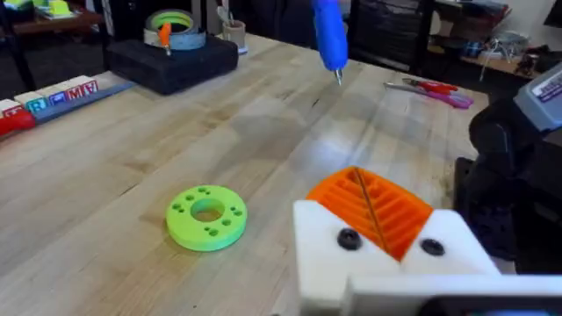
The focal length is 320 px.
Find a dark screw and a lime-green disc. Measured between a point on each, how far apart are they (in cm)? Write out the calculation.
Dark screw: pixel (348, 237), depth ≈ 11.3 cm
Lime-green disc: pixel (207, 211), depth ≈ 37.7 cm
Gap across the image ≈ 11.3 cm
Depth gap = 37.7 − 11.3 = 26.4 cm
Straight-line distance = √(gap across the image² + depth gap²) = √(11.3² + 26.4²) = 28.7 cm
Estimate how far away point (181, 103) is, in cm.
60.1
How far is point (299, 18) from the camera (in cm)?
179.4
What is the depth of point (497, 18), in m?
1.73
